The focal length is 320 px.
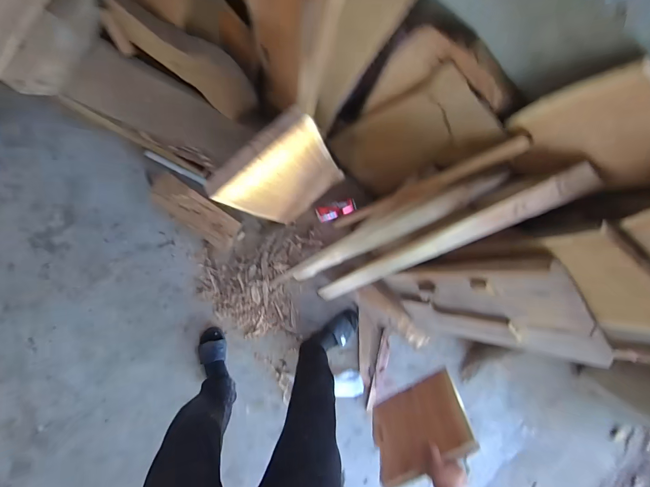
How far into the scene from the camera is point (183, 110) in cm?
103.5

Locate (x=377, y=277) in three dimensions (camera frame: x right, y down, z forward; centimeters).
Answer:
(18.8, 12.1, 115.3)

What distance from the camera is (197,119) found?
104.0 cm

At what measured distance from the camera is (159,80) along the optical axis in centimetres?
100.4

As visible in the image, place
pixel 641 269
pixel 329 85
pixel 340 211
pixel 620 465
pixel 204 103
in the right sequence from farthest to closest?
pixel 620 465
pixel 340 211
pixel 204 103
pixel 329 85
pixel 641 269

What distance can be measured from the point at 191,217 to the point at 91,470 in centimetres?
112.3

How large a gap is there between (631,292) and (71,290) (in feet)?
5.507

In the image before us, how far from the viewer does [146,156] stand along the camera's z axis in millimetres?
1173

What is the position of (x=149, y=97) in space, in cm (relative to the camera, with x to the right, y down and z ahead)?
(-55.3, -46.2, 102.0)

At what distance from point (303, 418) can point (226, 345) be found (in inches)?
24.46

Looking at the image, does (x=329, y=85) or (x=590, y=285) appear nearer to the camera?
(x=590, y=285)

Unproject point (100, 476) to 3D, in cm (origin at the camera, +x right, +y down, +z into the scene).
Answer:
(-89.6, 93.4, 129.0)

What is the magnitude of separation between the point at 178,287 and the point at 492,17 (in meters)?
1.238

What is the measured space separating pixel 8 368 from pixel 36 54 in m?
1.193

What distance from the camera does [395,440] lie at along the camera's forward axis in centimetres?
80.4

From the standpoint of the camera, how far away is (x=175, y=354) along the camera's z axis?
4.139ft

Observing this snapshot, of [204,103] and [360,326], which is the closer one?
[204,103]

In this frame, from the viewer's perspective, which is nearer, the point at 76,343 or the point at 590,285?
the point at 590,285

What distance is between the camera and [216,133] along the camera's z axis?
104.2 cm

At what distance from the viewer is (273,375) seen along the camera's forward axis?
1297 mm

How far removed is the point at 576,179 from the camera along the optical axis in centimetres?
56.4

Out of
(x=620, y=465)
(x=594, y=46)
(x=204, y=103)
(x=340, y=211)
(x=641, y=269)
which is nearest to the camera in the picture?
(x=594, y=46)

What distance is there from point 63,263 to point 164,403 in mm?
668
